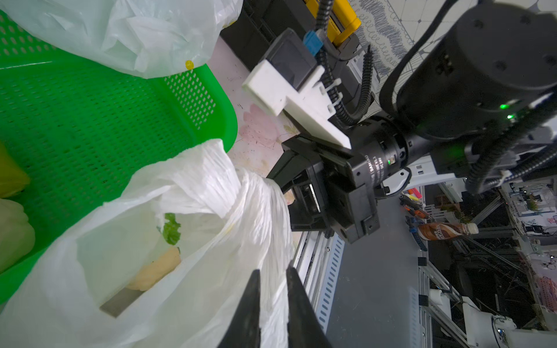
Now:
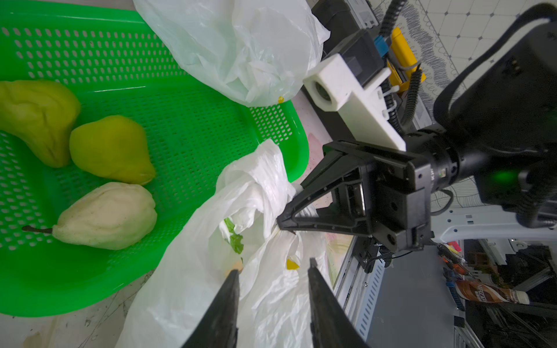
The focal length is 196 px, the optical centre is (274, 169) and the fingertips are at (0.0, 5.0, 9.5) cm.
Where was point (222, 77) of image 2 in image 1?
[98, 43]
